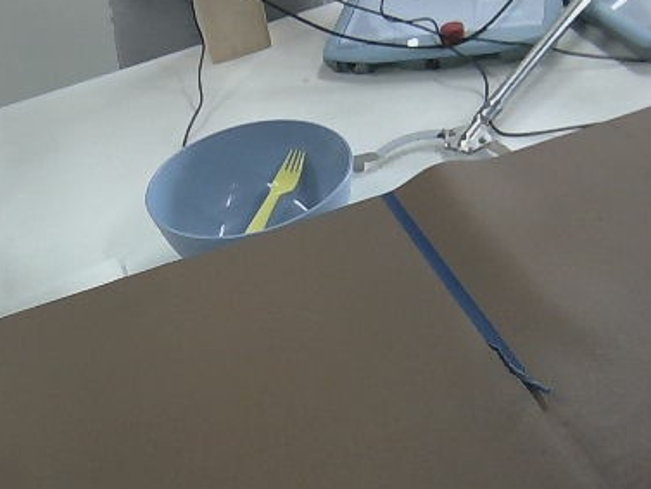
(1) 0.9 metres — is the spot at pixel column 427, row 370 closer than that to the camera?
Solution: yes
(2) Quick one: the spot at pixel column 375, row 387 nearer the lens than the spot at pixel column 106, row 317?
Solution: yes
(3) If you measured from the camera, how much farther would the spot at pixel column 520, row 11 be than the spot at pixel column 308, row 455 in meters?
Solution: By about 0.586 metres.
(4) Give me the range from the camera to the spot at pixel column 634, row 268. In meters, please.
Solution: Roughly 0.555 metres.
